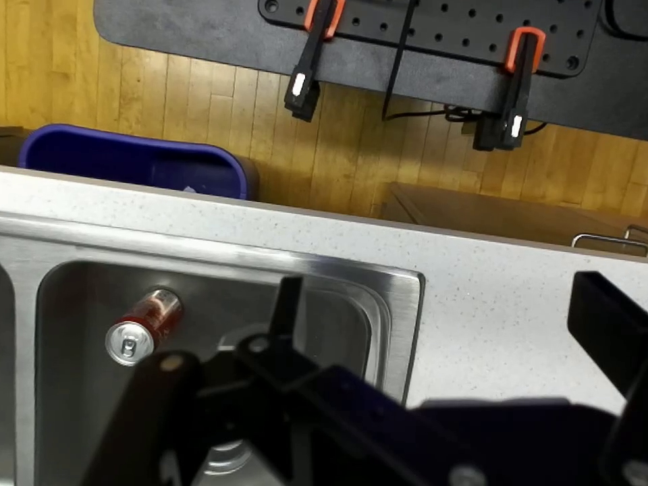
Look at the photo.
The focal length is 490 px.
Measure the straight-line distance from the can at 151,320 to the surface at 586,90. I need it in inches. -> approximately 20.5 in
What is the distance between the camera and the can at 151,320? I need it in inches. -> approximately 22.8 in
Does the surface at 36,372 lie farther from the camera than the surface at 299,205? Reply YES or NO. -> NO
How much distance lies between the surface at 299,205 and the surface at 36,372, point to point? I need it in inches. -> approximately 34.9 in
